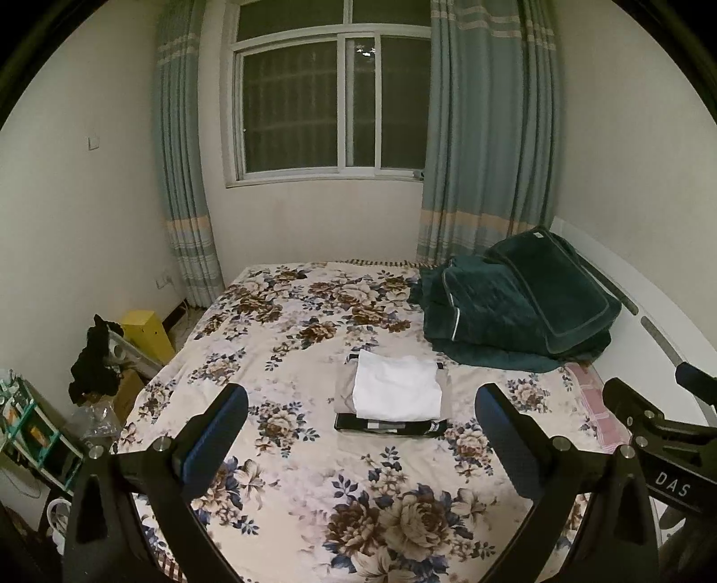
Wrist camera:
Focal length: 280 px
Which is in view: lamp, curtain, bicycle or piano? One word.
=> Curtain
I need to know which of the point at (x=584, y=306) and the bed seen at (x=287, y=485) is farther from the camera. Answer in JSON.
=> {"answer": "point at (x=584, y=306)"}
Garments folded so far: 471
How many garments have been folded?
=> 471 garments
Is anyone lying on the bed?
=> No, nobody is lying on the bed.
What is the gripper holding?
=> The gripper isn't holding anything.
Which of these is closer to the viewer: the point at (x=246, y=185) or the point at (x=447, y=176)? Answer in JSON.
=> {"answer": "point at (x=447, y=176)"}
